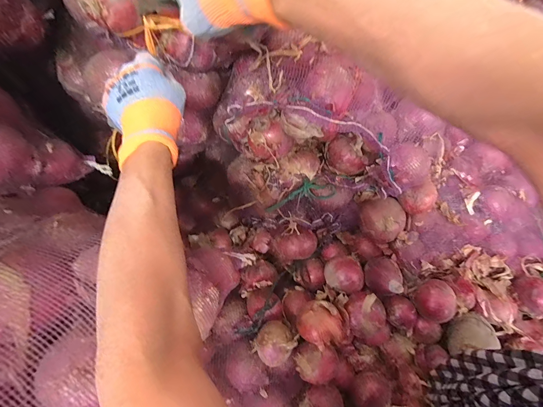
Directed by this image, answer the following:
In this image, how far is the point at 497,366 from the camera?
42.4 centimetres

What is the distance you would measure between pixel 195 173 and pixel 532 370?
2.444 ft

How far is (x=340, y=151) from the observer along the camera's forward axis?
21.33 inches

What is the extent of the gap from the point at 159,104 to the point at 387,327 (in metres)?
0.594

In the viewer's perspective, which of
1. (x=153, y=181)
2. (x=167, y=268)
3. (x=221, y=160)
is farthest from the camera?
(x=221, y=160)

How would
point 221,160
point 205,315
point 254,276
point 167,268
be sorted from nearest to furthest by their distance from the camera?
point 167,268 < point 205,315 < point 254,276 < point 221,160

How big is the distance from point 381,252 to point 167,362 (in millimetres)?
543

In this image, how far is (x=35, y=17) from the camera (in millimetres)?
383

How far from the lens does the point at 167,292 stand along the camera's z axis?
0.637 ft

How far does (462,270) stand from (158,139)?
0.664 m

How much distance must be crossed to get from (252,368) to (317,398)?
5.31 inches

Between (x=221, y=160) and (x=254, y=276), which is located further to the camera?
(x=221, y=160)

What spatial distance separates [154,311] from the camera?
0.589ft

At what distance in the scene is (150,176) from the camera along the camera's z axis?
0.796 feet

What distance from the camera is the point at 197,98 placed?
0.493 metres

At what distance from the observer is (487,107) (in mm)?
152

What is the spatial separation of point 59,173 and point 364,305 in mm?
584

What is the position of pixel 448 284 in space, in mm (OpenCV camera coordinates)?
(363, 167, 565)

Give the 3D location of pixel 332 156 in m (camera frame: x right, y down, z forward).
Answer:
(0.123, -0.095, 0.556)

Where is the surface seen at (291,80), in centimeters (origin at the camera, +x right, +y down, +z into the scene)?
(3.0, -19.0, 42.3)

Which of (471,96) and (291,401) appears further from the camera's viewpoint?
(291,401)

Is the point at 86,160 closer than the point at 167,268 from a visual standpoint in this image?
No

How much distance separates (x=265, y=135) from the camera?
0.512m
